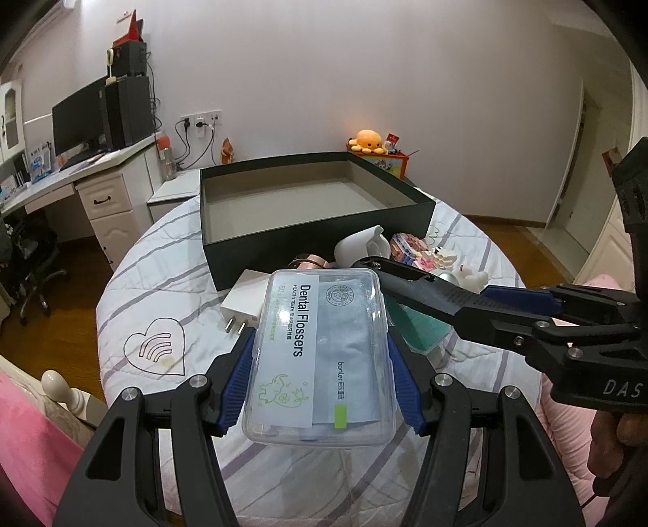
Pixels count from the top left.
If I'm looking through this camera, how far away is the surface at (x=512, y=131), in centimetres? 136.7 centimetres.
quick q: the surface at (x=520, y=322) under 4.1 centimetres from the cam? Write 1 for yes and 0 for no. 0
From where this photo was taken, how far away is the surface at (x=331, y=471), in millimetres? 118 millimetres.
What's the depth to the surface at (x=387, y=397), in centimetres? 8.5 centimetres.
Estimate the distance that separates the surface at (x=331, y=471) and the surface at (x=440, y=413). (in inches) 4.2 inches.
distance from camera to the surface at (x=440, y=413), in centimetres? 6.1 centimetres.
